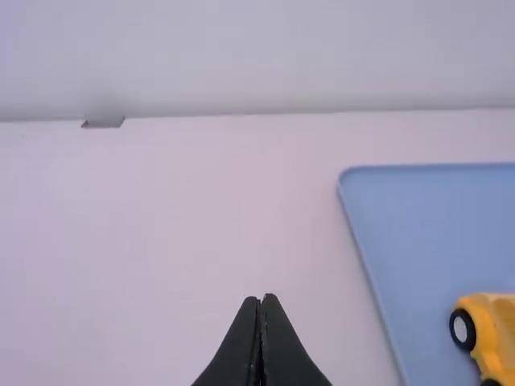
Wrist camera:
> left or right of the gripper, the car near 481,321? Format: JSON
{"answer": "right"}
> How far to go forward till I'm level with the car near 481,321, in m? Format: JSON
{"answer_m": 0.085}
